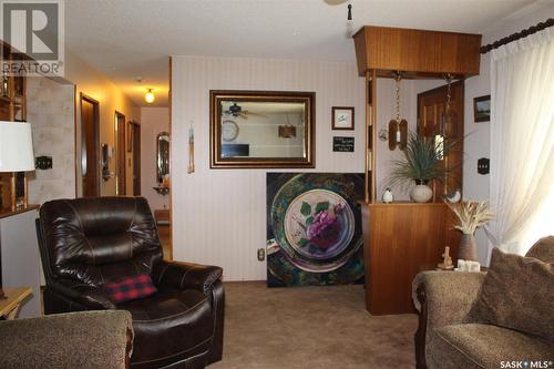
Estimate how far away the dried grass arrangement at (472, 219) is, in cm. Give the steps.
Edge pixels: (451, 212), (493, 212)
True size ~ 30.8 cm
Apparent size = 493 - 451 = 42 px
Focal length ~ 430 px
Distance from the camera = focal length * true size / apparent size = 430 * 30.8 / 42 = 315.3 cm
